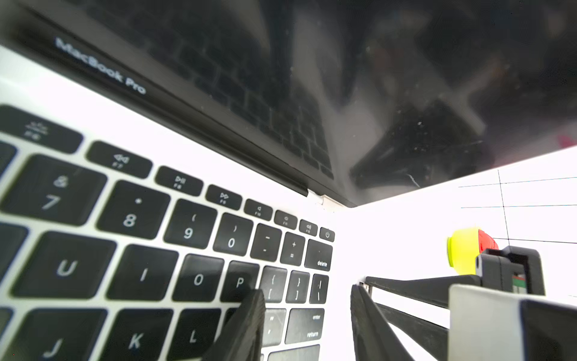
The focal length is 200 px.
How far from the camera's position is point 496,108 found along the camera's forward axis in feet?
0.223

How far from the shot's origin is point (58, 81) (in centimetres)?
6.0

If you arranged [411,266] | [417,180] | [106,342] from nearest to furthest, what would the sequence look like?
1. [106,342]
2. [417,180]
3. [411,266]

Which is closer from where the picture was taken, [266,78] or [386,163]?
[266,78]

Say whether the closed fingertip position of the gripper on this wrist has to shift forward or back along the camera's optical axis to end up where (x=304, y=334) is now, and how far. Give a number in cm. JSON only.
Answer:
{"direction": "forward", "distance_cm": 1.9}

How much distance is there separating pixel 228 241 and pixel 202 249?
12mm

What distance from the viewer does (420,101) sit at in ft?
0.226

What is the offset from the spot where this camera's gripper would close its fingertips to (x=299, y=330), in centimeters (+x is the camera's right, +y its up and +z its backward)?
(0.1, -2.7, -1.7)

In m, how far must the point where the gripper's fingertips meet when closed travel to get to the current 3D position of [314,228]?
0.045

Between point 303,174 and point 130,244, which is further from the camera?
point 303,174

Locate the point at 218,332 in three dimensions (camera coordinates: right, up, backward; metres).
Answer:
(-0.032, -0.058, -0.083)

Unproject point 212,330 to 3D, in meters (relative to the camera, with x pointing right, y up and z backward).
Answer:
(-0.034, -0.056, -0.081)

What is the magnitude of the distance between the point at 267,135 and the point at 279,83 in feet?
0.086

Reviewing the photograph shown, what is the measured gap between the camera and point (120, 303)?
64mm

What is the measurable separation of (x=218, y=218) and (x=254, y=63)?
0.060m

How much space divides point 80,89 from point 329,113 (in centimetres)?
8.2

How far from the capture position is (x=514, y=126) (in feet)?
0.241

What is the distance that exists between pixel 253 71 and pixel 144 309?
82mm

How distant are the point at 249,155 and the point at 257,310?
0.213 ft

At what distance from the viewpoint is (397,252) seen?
239mm

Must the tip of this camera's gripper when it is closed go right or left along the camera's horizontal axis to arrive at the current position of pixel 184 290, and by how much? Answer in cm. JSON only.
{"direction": "left", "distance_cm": 4.2}

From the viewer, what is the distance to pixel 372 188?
0.404ft

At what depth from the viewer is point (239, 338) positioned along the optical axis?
64 millimetres

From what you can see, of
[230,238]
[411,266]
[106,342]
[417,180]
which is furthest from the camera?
[411,266]

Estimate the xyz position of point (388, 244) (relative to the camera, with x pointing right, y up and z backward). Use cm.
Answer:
(10.2, -6.5, -22.2)

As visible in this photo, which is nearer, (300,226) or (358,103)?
(358,103)

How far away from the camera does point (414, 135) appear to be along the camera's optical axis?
0.083 metres
